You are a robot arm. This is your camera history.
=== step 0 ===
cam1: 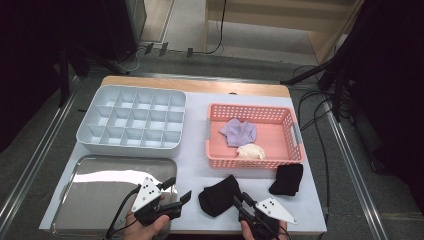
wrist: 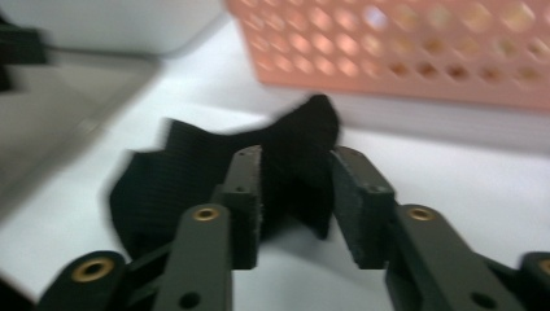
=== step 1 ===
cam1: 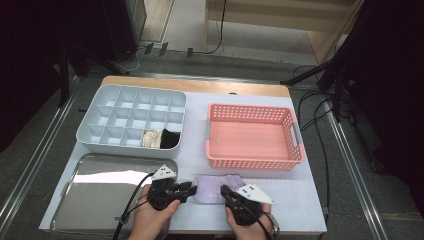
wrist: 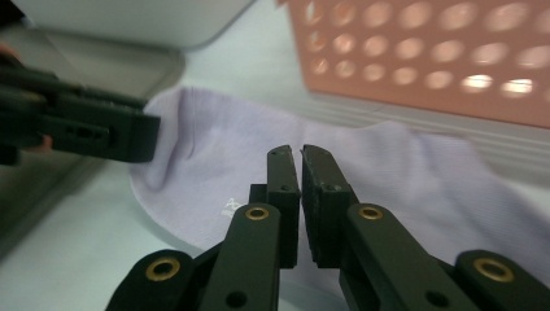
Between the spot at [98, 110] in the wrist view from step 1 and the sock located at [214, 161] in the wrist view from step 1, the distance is 6 cm.
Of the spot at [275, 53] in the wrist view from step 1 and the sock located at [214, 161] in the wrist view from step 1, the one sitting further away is the spot at [275, 53] in the wrist view from step 1.
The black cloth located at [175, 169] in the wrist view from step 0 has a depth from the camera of 14 cm.
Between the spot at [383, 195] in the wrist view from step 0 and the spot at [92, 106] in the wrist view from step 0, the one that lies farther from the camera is the spot at [92, 106] in the wrist view from step 0.
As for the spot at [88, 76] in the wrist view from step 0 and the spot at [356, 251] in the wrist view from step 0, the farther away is the spot at [88, 76] in the wrist view from step 0.
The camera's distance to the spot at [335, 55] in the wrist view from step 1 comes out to 14 cm.
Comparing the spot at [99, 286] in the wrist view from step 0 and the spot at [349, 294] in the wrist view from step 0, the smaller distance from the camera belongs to the spot at [99, 286] in the wrist view from step 0.
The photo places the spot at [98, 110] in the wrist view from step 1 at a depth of 10 cm.
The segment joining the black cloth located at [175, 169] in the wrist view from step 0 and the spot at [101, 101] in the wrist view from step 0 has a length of 16 cm.
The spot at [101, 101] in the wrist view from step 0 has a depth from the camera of 25 cm.
